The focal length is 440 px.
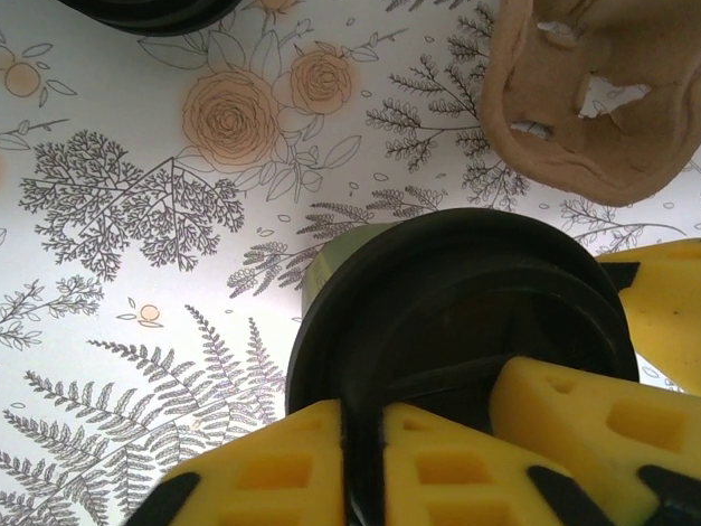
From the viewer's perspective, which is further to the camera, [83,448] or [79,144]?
[83,448]

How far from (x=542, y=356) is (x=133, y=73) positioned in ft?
0.589

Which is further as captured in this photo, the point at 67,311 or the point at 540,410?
the point at 67,311

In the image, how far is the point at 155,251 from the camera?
0.188 metres

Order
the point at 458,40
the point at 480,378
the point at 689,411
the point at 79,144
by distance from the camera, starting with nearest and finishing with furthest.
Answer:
1. the point at 689,411
2. the point at 480,378
3. the point at 79,144
4. the point at 458,40

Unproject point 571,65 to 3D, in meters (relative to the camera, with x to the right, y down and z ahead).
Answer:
(0.106, -0.094, 0.205)

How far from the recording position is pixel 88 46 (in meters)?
0.169

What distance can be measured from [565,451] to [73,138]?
196mm

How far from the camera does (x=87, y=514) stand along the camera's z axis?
20.3cm

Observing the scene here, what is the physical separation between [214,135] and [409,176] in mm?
88

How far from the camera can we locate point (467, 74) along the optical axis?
7.86 inches

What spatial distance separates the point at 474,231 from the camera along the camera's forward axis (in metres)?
0.098

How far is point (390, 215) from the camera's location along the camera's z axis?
0.205m

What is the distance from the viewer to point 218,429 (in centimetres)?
20.8

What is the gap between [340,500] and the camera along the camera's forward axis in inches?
2.43

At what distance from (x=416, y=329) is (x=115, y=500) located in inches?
7.87

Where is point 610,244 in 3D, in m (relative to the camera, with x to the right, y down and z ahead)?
(0.141, -0.010, 0.232)

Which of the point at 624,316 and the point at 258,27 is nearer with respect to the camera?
the point at 624,316

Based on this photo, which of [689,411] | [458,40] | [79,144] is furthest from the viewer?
[458,40]

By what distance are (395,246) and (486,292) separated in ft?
0.069

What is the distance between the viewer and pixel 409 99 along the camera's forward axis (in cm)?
19.7

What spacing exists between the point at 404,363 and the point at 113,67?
0.165 m

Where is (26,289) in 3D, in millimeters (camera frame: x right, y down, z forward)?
(-135, 11, 180)
